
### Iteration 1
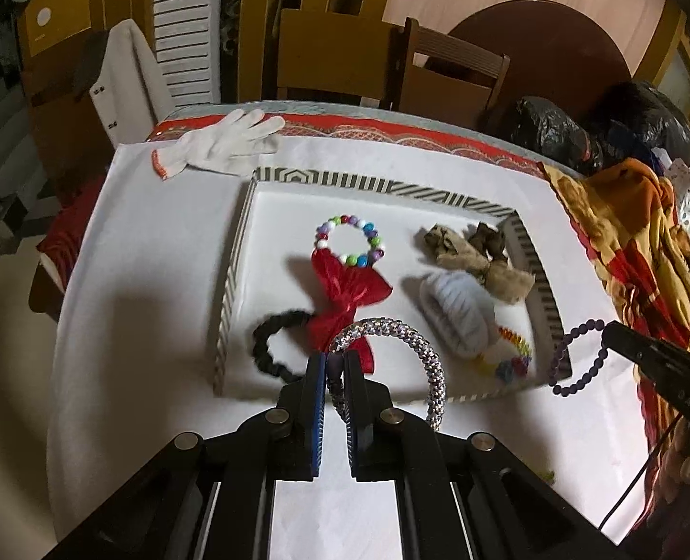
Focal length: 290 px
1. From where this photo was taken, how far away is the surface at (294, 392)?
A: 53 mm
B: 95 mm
B
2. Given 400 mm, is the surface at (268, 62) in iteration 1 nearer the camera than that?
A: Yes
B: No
B
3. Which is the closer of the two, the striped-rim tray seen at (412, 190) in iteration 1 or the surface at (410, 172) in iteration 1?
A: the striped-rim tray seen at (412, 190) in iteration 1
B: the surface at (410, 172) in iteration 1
A

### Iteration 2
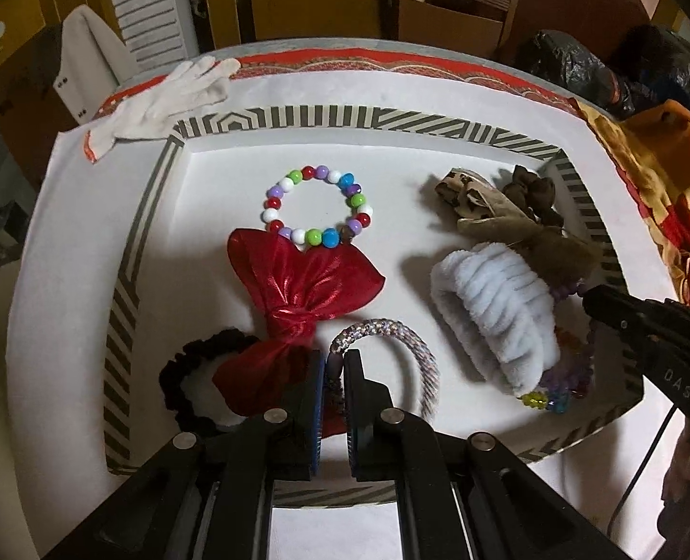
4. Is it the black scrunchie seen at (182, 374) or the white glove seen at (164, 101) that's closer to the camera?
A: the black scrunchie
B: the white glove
A
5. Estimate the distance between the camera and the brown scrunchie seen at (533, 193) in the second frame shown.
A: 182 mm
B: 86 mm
A
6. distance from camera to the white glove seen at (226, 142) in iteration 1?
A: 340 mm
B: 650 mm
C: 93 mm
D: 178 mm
A
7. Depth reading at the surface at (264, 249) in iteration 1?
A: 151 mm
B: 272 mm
B
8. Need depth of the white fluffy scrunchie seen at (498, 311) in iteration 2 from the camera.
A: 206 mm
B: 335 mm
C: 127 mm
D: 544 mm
C
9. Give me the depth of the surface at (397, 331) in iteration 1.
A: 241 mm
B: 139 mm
B
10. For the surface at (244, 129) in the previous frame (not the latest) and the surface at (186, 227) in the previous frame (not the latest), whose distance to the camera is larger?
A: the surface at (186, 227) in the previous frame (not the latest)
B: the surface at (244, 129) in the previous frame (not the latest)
B
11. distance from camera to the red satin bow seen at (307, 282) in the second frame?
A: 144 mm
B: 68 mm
A
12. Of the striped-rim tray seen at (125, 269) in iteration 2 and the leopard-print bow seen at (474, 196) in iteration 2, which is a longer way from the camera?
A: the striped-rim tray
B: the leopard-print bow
B
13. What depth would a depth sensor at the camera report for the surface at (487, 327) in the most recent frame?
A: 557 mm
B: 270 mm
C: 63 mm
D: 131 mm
D
